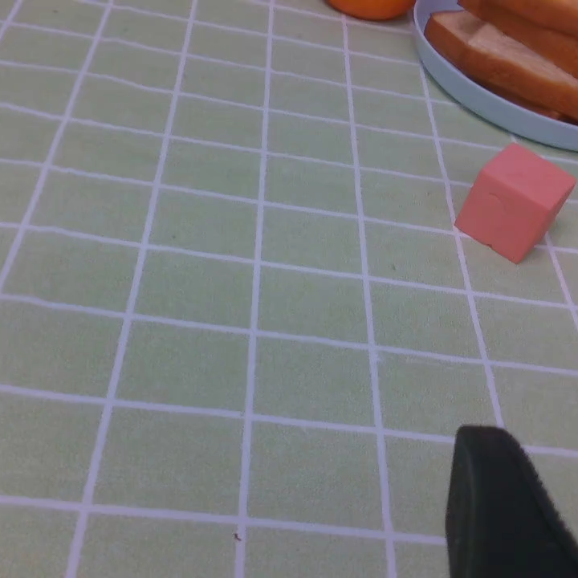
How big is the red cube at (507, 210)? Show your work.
Physical size ~ 4.5 cm
Edges: (487, 245), (540, 157)
Size in pixels = sqrt((540 - 487)**2 + (245 - 157)**2) = 103 px
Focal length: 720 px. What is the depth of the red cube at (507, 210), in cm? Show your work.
Distance from the camera = focal length * physical size / size in pixels = 720 * 4.5 / 103 = 31.5 cm
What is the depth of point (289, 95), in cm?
39.2
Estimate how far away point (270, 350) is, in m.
0.263
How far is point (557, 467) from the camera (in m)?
0.251
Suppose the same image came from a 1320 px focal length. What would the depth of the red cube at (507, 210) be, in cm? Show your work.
Distance from the camera = focal length * physical size / size in pixels = 1320 * 4.5 / 103 = 57.7 cm
